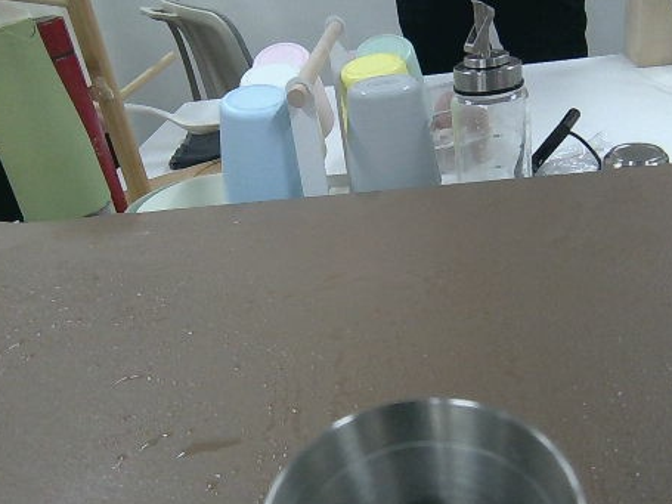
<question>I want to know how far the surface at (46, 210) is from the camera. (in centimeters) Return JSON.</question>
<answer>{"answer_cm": 56.8}</answer>
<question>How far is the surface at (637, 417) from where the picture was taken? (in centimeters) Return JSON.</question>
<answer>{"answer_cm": 25.8}</answer>
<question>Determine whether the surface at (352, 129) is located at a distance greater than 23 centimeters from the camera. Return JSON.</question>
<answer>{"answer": true}</answer>
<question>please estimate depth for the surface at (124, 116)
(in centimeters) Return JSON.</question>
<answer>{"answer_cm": 74.3}</answer>
